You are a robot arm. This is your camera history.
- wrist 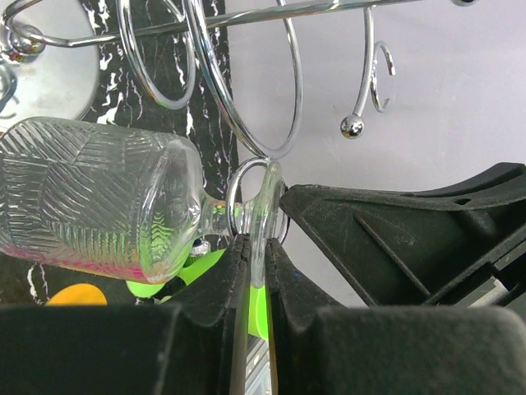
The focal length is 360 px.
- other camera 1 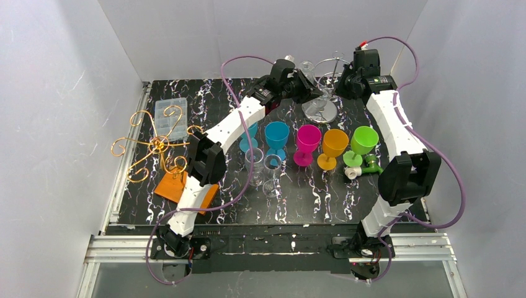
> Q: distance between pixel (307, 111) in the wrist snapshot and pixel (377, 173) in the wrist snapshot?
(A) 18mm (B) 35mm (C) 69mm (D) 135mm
D
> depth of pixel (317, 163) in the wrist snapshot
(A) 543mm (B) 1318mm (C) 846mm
A
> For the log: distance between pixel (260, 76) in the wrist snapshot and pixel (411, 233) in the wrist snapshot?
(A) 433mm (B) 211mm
A
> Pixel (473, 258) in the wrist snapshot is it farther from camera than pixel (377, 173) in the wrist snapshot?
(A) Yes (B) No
B
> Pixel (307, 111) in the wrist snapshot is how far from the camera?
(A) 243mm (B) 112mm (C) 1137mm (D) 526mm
D
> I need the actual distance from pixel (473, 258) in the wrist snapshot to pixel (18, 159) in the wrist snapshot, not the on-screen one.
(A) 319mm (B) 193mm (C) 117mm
B
